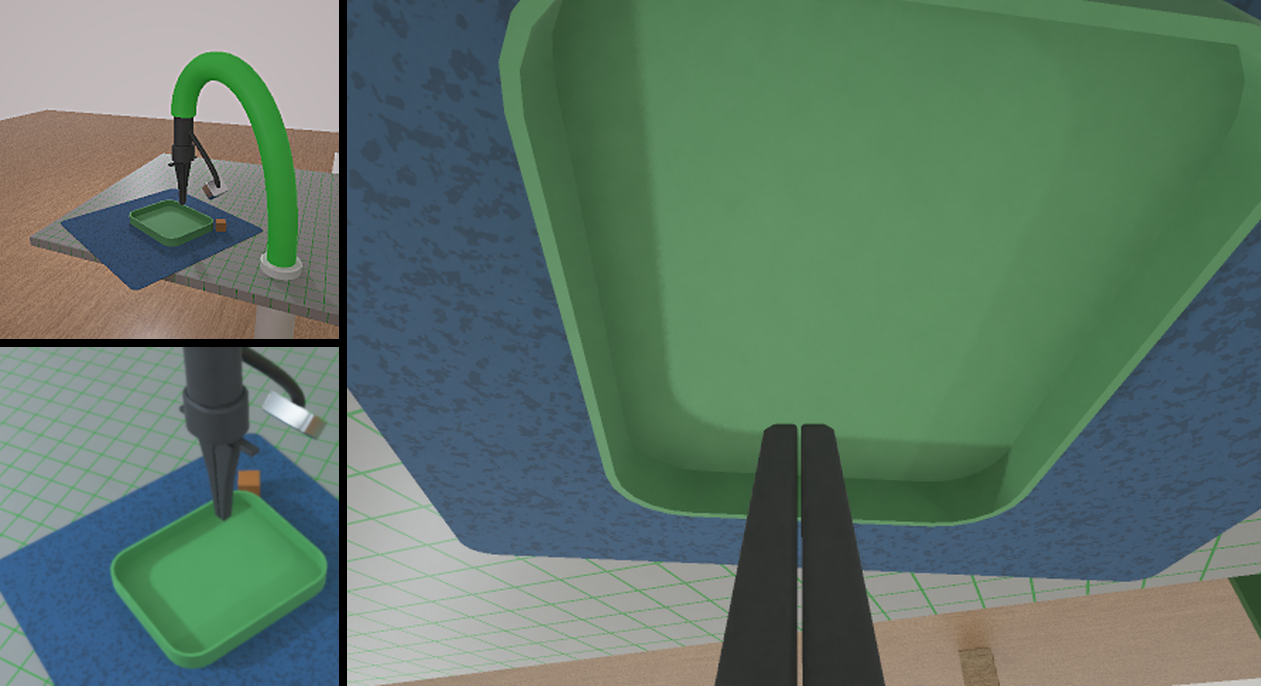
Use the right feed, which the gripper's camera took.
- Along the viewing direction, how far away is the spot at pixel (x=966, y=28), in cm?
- 11.8 cm
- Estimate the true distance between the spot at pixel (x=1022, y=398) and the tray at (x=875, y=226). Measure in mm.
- 103 mm
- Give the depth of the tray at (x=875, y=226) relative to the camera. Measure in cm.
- 15.4 cm
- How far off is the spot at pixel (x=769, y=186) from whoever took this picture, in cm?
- 14.5 cm
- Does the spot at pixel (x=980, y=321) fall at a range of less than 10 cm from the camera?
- No
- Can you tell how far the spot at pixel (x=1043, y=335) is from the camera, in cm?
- 18.7 cm
